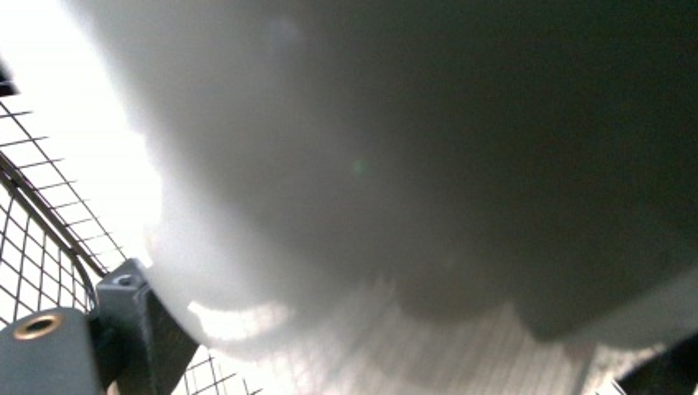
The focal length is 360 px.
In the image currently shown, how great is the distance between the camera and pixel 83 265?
0.20m

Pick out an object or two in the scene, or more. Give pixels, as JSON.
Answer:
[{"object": "bottle", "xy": [412, 165]}]
